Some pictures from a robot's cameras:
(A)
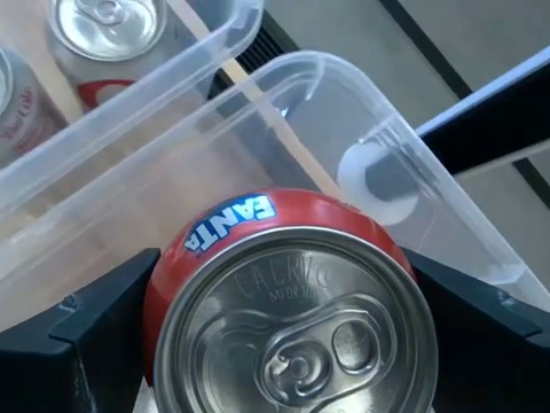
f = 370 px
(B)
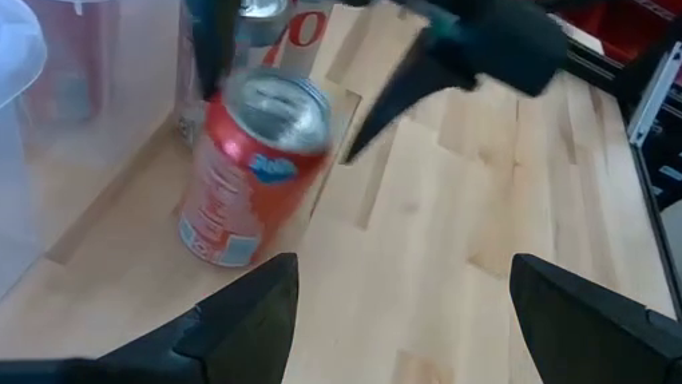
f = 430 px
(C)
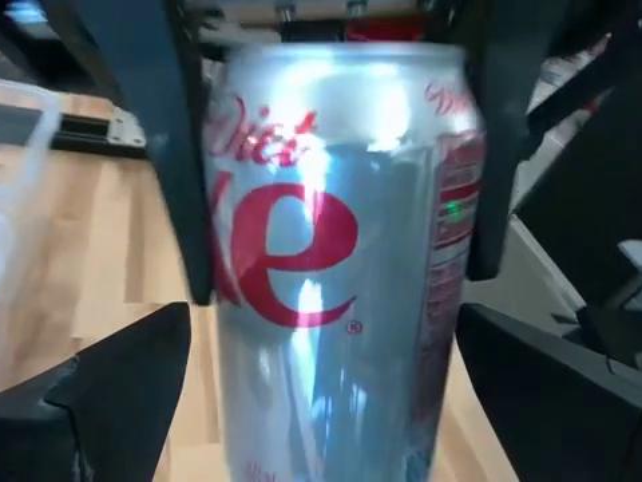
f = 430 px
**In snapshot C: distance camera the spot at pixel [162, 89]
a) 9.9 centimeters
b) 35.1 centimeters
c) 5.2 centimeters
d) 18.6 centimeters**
a) 9.9 centimeters

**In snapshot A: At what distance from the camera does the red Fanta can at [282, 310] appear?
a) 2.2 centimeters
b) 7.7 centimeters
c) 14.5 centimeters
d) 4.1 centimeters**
b) 7.7 centimeters

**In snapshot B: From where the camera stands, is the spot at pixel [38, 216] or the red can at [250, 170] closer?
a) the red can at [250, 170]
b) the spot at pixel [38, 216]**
a) the red can at [250, 170]

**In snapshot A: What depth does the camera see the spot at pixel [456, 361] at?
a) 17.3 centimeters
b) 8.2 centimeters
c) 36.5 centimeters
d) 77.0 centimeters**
b) 8.2 centimeters

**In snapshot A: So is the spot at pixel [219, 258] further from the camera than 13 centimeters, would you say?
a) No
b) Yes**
a) No

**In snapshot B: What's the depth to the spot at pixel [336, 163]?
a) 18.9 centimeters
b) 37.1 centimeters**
b) 37.1 centimeters

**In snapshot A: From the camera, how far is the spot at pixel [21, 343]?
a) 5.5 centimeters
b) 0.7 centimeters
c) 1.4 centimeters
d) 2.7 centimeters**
a) 5.5 centimeters

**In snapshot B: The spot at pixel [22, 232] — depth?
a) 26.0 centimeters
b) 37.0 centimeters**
a) 26.0 centimeters

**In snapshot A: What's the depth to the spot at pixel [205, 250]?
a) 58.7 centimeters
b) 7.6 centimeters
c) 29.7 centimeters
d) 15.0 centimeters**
b) 7.6 centimeters

